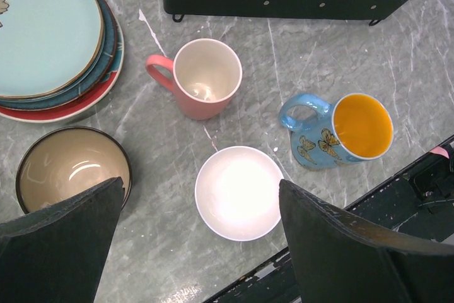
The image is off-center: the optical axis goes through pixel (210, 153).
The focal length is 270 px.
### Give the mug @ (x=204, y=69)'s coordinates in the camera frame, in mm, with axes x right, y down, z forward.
(-8, -116, 374)

